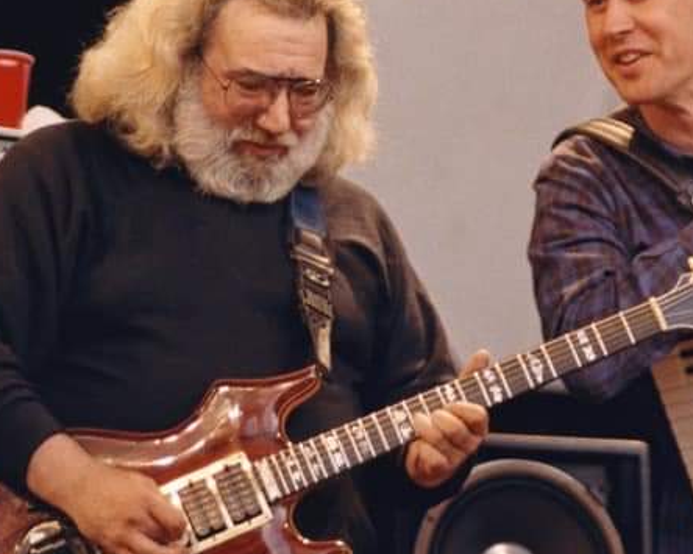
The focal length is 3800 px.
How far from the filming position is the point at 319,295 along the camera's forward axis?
5.39 metres

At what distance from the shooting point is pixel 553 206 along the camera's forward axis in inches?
221

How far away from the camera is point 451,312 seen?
25.1 feet

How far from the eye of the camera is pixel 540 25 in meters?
7.83

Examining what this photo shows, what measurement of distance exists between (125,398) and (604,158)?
86 centimetres

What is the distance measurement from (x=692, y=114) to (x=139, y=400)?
1021 mm

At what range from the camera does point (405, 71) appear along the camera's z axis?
7.63m

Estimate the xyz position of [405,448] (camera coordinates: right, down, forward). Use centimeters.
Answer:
(9, 25, 558)

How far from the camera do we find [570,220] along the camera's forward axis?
18.2 ft

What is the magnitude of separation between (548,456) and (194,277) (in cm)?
137

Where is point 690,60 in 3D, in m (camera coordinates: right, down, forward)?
(0.52, -0.33, 5.76)

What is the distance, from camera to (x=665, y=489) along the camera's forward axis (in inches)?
216

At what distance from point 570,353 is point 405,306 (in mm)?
379

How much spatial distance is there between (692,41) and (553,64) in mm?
2043

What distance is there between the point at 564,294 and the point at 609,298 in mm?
78

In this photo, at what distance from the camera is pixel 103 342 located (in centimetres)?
528

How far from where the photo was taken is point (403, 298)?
226 inches

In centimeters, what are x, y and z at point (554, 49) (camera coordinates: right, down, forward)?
(43, -47, 784)
